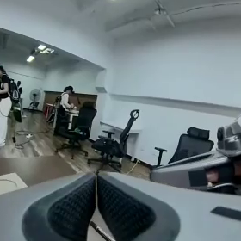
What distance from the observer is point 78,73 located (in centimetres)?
407.7

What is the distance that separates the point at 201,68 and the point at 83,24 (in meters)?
2.51

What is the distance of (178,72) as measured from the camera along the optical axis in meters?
2.25

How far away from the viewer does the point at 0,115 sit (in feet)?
5.05

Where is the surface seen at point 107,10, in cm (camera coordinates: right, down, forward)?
(-18.1, -236.2, 222.4)

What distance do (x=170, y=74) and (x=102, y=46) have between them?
5.597ft

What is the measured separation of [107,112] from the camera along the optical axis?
3231mm

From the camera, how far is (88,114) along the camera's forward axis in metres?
2.43

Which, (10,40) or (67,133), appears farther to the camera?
(10,40)

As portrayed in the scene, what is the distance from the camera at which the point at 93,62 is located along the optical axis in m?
2.70

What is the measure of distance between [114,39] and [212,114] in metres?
2.80

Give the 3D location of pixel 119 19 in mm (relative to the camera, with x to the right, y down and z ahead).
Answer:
(65, -2292, 2487)

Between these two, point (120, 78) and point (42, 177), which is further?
point (120, 78)

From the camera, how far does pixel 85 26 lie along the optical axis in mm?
2372

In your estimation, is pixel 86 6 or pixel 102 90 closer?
pixel 86 6

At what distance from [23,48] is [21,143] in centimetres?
405.9

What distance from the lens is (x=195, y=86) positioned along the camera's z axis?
2.08 metres

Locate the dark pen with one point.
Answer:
(106, 232)
